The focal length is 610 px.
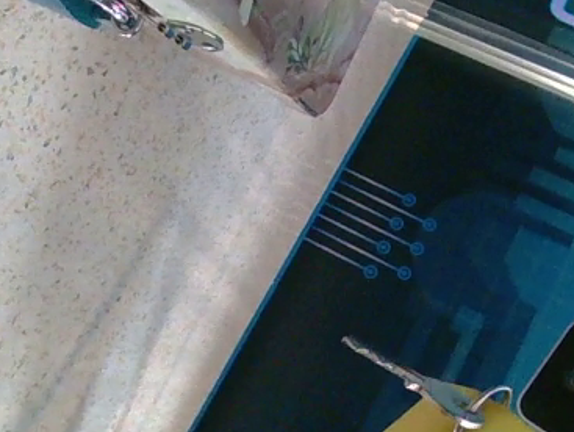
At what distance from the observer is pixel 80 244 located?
30.6 centimetres

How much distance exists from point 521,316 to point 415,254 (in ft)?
0.502

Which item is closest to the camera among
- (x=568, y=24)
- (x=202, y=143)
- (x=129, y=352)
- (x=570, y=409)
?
(x=570, y=409)

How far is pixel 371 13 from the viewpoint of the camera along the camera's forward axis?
27.1 centimetres

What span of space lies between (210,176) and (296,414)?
0.417m

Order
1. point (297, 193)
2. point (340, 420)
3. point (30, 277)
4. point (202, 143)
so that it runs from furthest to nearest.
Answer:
point (340, 420) > point (297, 193) > point (202, 143) > point (30, 277)

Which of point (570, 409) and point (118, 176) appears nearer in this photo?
point (570, 409)

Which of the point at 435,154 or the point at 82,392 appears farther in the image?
the point at 435,154

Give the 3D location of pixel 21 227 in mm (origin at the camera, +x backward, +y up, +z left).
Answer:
(-259, -5, 112)

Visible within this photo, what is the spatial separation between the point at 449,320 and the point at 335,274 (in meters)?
0.155

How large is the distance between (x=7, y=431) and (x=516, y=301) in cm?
61.2

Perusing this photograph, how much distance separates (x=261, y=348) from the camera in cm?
76.0

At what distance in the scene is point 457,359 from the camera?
741 mm

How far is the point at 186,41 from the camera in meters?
0.172

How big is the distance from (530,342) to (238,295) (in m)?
0.376

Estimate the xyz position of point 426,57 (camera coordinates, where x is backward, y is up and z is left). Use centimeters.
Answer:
(-88.3, 22.8, -20.1)

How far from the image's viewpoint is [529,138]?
82.2 cm

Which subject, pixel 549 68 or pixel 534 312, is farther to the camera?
pixel 549 68

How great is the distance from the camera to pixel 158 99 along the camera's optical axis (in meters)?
0.314

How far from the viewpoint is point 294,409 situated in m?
0.731

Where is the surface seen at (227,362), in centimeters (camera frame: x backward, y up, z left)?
(-69.6, -16.9, 6.8)

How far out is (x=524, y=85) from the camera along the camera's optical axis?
0.849m

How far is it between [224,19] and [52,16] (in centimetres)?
9.8
